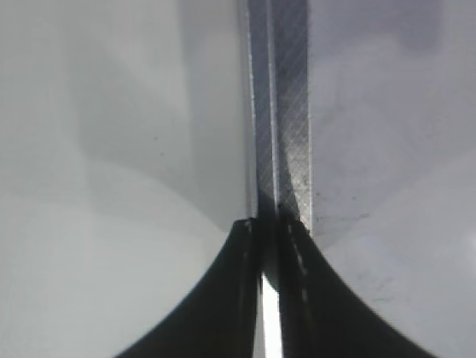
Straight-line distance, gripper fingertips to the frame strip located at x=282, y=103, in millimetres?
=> About 46 millimetres.
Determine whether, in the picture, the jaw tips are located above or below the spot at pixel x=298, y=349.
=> Above.
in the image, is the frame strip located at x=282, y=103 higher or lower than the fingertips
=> Higher.
